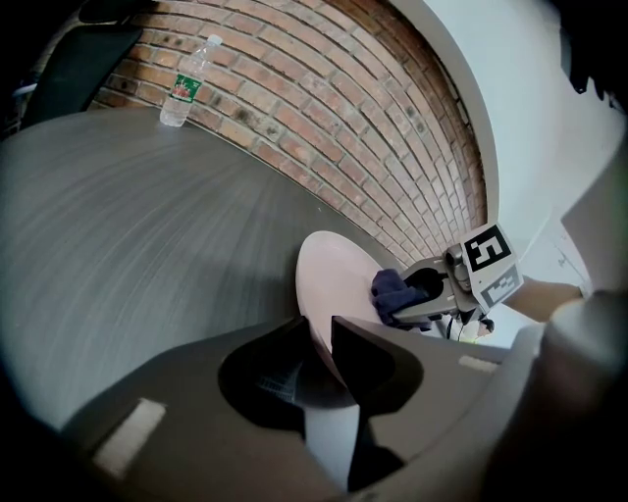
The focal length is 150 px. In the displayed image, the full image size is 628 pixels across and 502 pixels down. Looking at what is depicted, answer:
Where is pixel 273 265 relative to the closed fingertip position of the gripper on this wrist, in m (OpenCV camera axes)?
(-0.055, -0.033, 0.048)

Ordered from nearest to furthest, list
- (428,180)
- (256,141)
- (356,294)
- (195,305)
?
(195,305), (356,294), (256,141), (428,180)

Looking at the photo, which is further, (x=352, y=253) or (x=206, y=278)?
(x=352, y=253)

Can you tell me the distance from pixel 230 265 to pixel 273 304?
5.3 cm

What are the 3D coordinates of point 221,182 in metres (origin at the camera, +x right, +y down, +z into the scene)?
(-0.145, -0.098, 0.193)

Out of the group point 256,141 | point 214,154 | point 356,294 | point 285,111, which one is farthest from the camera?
point 256,141

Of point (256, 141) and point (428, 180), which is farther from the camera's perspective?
point (428, 180)

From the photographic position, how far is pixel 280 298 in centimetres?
13.4

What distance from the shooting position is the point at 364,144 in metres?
0.406

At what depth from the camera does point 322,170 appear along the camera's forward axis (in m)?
0.445

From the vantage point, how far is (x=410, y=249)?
2.533 feet

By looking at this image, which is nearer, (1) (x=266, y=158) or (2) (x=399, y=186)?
(1) (x=266, y=158)

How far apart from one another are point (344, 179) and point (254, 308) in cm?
48.3

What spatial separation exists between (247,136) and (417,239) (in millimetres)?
895

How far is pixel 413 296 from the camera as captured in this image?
19.5cm

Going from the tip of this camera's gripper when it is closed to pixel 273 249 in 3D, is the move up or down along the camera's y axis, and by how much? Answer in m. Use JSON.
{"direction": "up", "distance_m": 0.050}

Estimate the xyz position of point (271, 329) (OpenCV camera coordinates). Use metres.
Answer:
(-0.024, 0.044, 0.071)

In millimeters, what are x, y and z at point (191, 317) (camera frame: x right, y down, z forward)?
(-82, 47, 75)

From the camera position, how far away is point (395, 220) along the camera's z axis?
24.39 inches

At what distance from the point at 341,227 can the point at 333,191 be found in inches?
5.89

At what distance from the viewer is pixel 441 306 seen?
15.6 cm

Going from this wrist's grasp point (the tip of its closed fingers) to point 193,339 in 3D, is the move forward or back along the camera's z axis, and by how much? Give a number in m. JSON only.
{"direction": "back", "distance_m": 0.042}

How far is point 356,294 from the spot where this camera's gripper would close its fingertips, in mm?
99

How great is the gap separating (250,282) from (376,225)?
2.003 feet

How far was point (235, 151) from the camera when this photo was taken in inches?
12.61

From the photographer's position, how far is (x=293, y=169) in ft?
1.406

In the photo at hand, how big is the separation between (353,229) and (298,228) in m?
0.315
